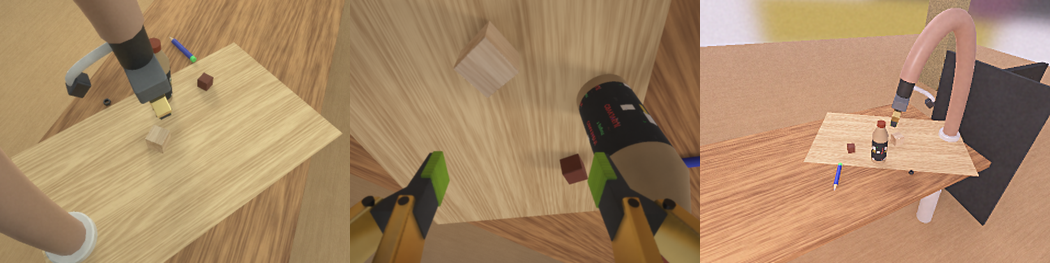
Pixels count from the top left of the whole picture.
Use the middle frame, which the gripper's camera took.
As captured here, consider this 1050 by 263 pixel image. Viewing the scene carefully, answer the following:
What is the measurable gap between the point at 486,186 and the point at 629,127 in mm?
258

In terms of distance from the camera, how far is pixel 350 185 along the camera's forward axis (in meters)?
1.38

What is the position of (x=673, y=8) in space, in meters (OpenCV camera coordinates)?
(0.126, -0.103, 0.189)

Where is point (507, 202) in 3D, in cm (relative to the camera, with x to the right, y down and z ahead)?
(-3.3, 13.1, 39.8)

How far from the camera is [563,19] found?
0.19 m

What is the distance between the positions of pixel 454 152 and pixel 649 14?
0.27 metres

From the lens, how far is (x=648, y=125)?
0.17m

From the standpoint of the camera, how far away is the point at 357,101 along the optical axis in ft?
0.79

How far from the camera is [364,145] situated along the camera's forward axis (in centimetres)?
28.8

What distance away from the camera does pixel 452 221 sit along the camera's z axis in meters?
0.44

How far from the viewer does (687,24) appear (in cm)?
19.9

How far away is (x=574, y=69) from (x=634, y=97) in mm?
62

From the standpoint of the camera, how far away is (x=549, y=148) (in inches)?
11.90

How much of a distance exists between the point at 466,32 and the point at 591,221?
0.43 metres
